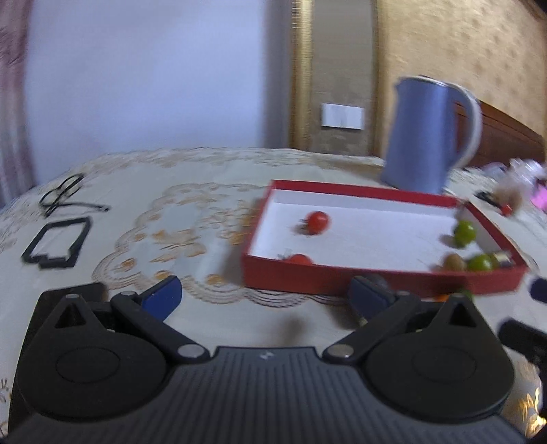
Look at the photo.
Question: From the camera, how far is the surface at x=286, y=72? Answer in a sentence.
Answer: The depth of the surface at x=286, y=72 is 84.9 centimeters.

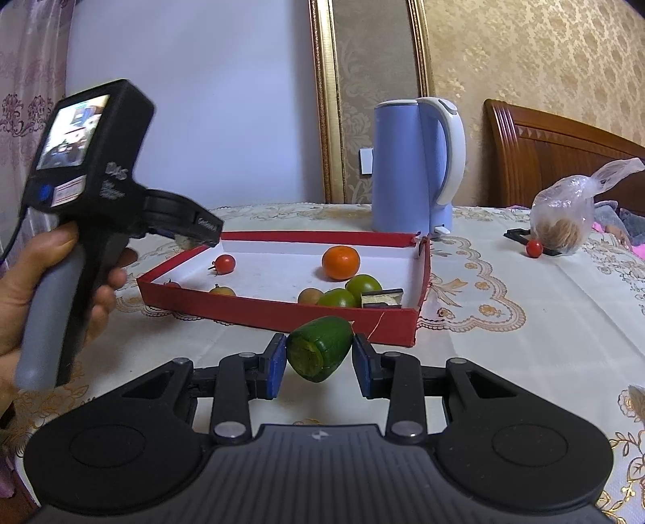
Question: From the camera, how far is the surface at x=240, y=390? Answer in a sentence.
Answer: The depth of the surface at x=240, y=390 is 7.3 centimeters.

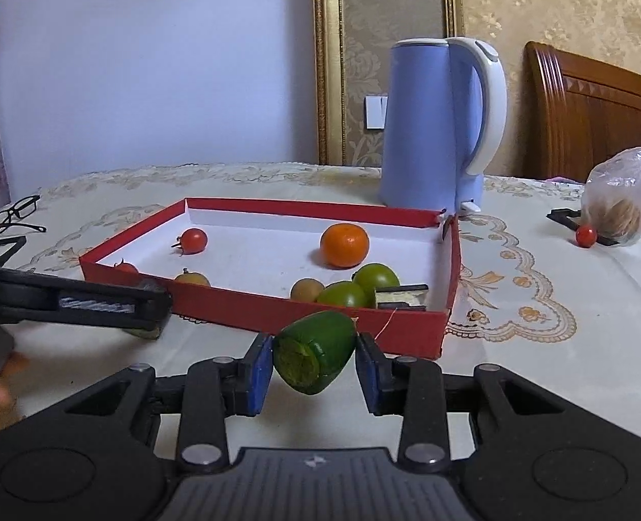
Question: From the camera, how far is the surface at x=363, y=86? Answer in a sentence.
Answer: The depth of the surface at x=363, y=86 is 92.2 centimeters.

